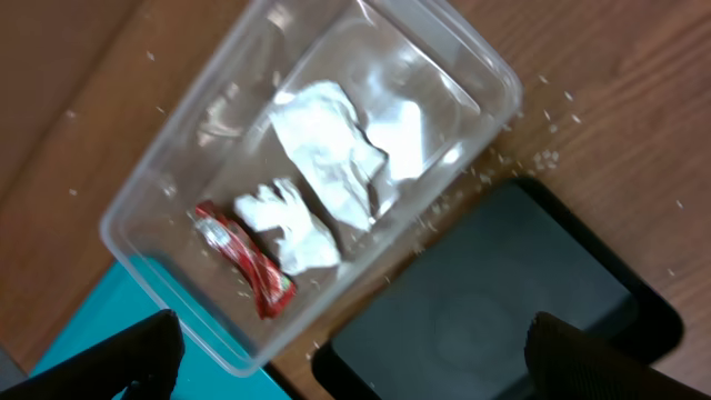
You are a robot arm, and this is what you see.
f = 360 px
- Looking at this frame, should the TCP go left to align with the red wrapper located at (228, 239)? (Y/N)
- Y
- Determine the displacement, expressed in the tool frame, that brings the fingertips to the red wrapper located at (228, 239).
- left by 12.9 centimetres; down by 12.1 centimetres; forward by 24.6 centimetres
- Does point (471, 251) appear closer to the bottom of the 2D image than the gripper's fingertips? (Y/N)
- N
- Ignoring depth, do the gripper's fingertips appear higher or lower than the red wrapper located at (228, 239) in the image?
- lower
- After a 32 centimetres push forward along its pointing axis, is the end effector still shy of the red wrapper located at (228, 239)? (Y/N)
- N
